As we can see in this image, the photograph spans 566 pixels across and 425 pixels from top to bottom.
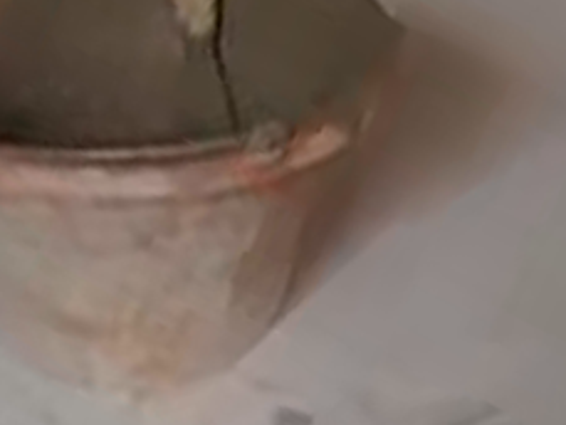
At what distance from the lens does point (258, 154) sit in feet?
2.365

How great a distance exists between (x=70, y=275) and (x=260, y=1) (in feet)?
0.594

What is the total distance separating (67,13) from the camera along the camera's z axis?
0.888 meters

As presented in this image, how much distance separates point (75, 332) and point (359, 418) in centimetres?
14.3

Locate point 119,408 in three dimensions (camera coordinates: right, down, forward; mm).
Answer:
(-78, 94, 806)

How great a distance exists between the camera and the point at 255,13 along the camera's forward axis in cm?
86.0

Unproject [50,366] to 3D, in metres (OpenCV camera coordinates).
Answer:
(-0.114, 0.076, 0.820)

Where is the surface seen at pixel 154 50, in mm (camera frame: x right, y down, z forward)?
(-68, -86, 892)

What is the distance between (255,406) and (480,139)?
0.719ft

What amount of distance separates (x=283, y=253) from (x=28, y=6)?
202 mm

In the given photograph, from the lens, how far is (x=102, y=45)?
893mm

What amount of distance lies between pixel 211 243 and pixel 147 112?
15.9cm

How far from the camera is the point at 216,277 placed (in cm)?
77.6

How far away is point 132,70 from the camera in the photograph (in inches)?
35.27

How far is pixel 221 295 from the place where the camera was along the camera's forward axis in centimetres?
78.4

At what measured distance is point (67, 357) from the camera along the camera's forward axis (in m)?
0.821

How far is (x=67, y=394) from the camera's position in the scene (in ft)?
2.645
